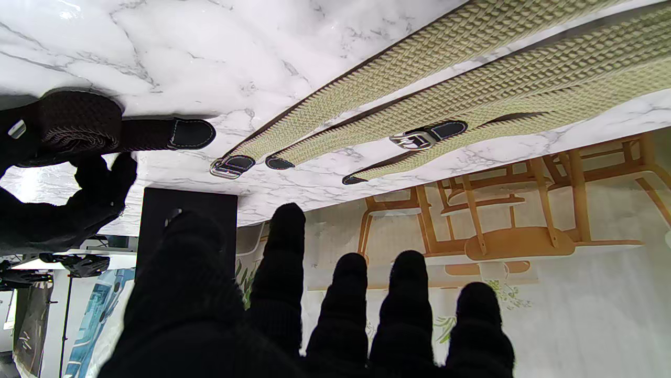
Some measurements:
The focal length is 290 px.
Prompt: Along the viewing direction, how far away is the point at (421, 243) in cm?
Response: 63.2 cm.

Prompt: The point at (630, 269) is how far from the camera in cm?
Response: 46.2 cm.

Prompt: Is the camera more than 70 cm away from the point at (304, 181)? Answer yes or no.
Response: No.

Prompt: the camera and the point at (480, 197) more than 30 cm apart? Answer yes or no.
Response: Yes.

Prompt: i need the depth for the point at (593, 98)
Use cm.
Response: 23.5 cm.

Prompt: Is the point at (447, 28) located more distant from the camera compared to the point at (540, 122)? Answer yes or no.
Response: No.

